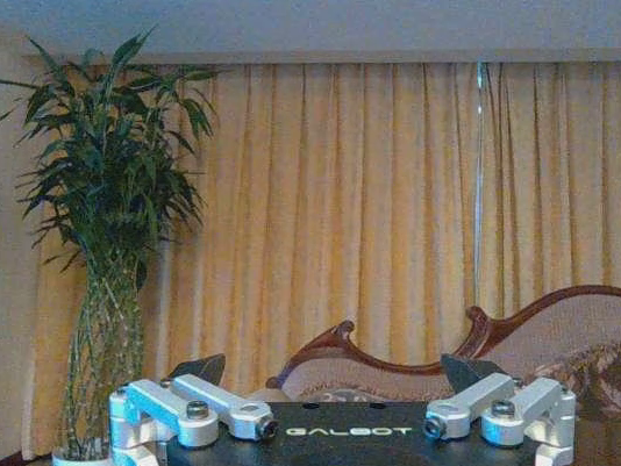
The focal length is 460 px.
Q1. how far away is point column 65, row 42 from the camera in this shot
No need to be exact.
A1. Estimated at 96 inches.

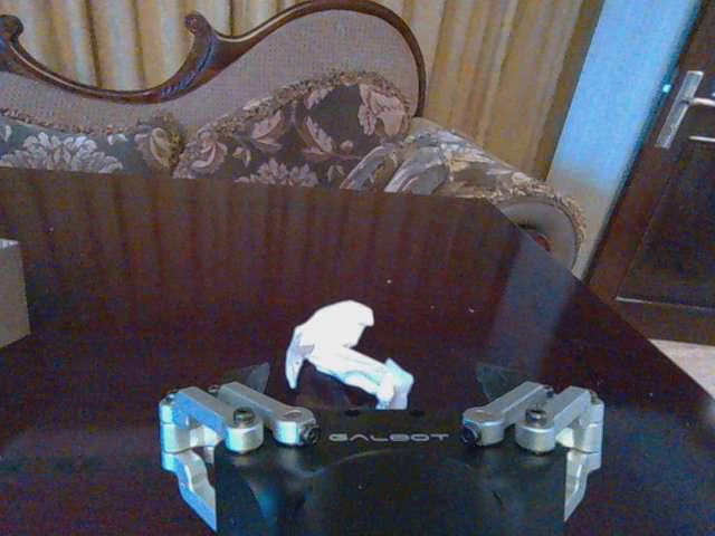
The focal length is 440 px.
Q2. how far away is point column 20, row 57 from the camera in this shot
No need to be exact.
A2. Estimated at 54 inches.

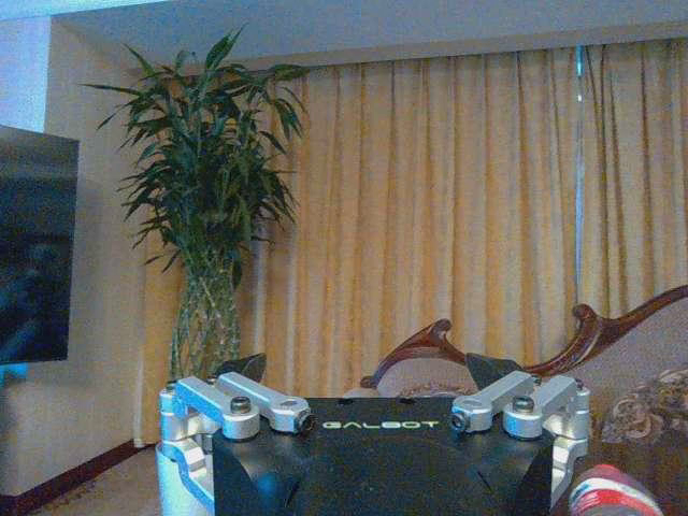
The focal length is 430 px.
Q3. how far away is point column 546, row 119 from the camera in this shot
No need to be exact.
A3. Estimated at 89 inches.

